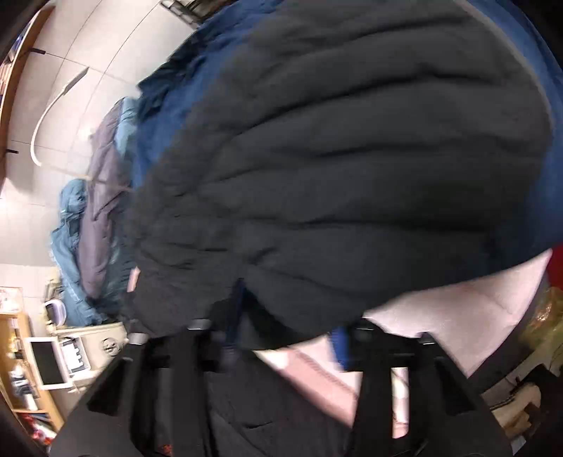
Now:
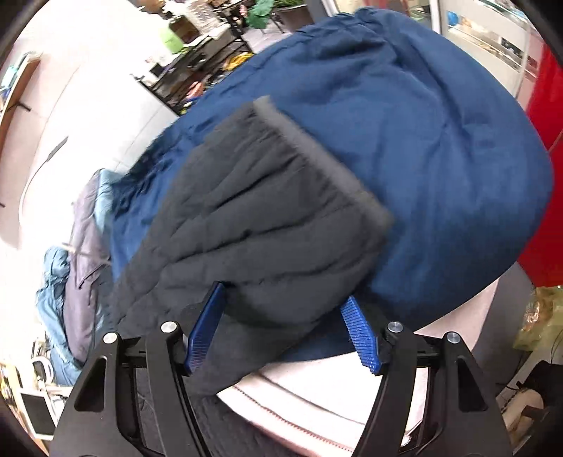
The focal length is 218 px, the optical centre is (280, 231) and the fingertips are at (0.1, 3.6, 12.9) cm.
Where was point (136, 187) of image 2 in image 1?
[174, 79]
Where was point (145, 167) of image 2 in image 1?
[191, 51]
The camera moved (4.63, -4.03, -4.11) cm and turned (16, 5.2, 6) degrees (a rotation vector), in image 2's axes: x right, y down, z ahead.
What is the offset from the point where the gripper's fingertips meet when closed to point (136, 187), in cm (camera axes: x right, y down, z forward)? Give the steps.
Match in image 1: (174, 79)
Lens distortion: too large to triangulate
Depth ≈ 25.6 cm
Right of the camera ≈ -20.6 cm
Down from the camera ≈ -6.3 cm
Offset = (right, down, depth) - fingertips = (-20.6, -6.3, 25.6) - (0.1, 3.6, 12.9) = (-20.7, -9.9, 12.7) cm
Would closing now pinch that exact spot? no
